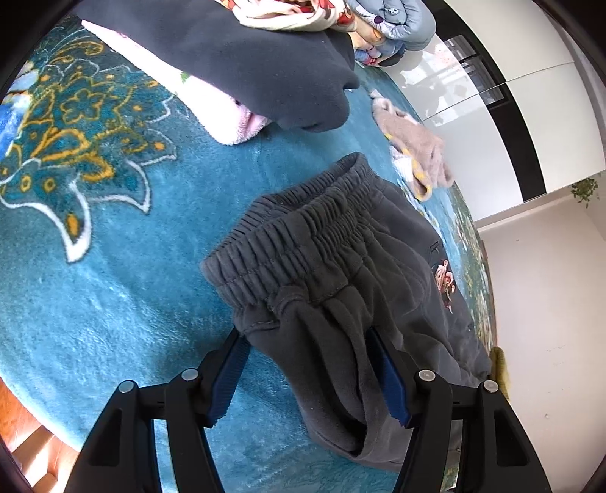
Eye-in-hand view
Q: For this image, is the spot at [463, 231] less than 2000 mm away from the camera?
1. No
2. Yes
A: 2.
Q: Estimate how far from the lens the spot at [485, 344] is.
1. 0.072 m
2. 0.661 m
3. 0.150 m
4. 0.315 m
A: 2.
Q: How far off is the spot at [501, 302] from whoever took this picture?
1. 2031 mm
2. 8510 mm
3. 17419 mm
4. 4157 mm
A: 1.
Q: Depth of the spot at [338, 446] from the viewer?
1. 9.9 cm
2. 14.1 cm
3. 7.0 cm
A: 1.
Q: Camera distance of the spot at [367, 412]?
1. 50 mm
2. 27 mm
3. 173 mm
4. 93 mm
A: 4.
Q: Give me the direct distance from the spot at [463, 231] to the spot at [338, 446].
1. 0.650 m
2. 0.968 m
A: 2.
